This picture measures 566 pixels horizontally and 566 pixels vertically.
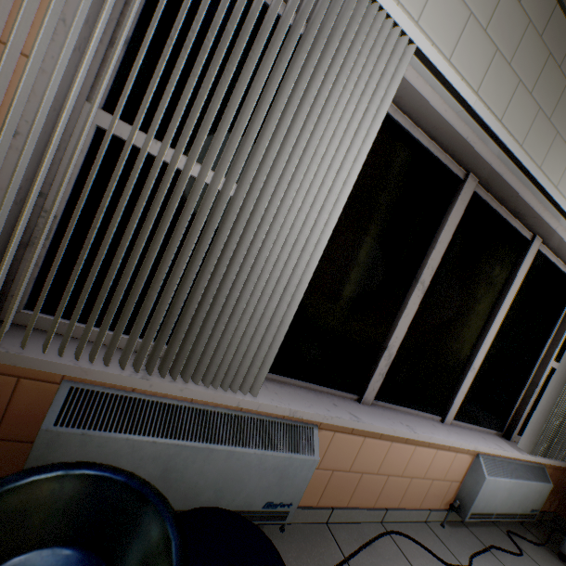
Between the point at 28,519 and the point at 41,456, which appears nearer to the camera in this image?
the point at 28,519

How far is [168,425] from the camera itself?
1217mm

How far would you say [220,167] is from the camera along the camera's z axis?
1.07 m

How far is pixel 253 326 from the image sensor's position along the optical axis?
1223 mm

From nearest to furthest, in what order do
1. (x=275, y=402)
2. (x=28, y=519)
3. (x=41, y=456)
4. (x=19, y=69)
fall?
(x=28, y=519)
(x=19, y=69)
(x=41, y=456)
(x=275, y=402)

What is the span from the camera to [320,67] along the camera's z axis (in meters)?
1.12

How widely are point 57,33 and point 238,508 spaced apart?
192cm

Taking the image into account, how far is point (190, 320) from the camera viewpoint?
1114mm

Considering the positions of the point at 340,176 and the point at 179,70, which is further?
the point at 340,176

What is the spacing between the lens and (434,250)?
1.89 metres

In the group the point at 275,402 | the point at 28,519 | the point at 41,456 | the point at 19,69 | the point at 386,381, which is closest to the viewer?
the point at 28,519

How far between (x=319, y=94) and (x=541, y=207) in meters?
1.78

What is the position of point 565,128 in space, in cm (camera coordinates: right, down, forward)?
(182, -100, 191)

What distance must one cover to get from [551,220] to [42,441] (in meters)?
3.01

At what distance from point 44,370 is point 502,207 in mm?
2711

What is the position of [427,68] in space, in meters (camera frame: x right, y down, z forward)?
(0.65, -0.96, 1.33)

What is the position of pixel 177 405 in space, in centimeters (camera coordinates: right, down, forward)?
(-45, 52, 127)

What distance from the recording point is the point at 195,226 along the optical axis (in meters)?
1.08

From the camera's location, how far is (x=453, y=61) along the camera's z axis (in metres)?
1.47

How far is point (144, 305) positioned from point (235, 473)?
87cm

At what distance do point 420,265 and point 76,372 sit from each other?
1890mm

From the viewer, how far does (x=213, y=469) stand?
1.29m

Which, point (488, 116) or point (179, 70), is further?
point (488, 116)
